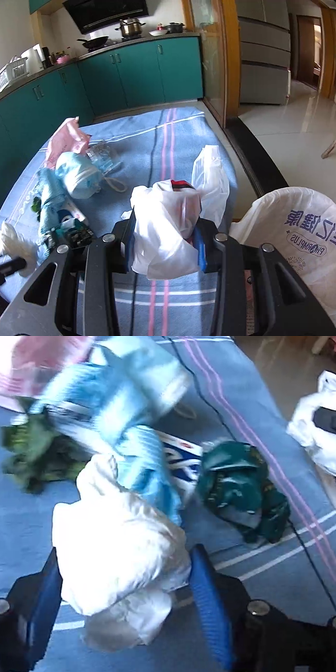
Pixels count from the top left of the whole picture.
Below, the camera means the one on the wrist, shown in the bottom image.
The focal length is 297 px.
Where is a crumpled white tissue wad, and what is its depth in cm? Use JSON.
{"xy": [115, 548], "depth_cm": 9.7}
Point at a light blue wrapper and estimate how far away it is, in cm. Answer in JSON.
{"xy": [134, 438], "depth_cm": 17.3}
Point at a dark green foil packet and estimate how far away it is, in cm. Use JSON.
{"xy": [239, 486], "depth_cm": 16.1}
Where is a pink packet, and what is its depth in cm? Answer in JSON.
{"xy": [38, 351], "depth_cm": 23.3}
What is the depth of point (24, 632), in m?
0.067
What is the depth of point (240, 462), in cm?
16.3
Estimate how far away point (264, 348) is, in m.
2.430
